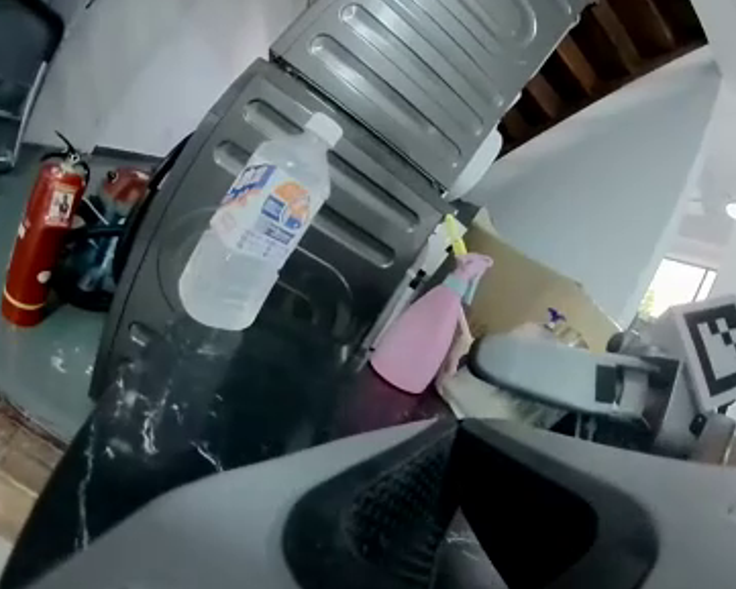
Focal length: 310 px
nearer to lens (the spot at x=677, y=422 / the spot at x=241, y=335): spot at x=677, y=422
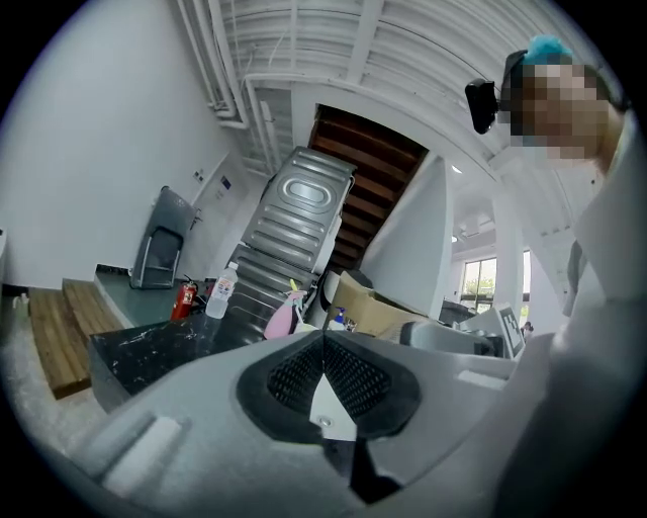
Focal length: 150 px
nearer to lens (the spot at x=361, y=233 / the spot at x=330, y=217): spot at x=330, y=217
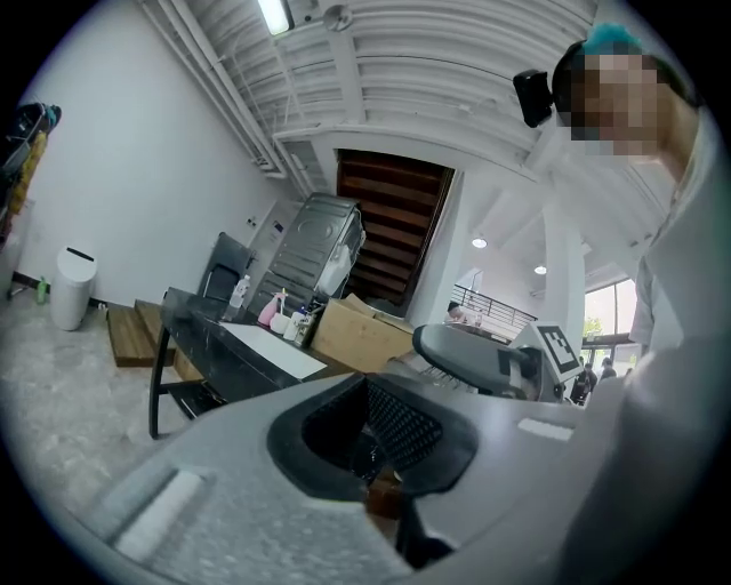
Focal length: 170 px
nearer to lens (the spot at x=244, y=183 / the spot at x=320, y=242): spot at x=320, y=242
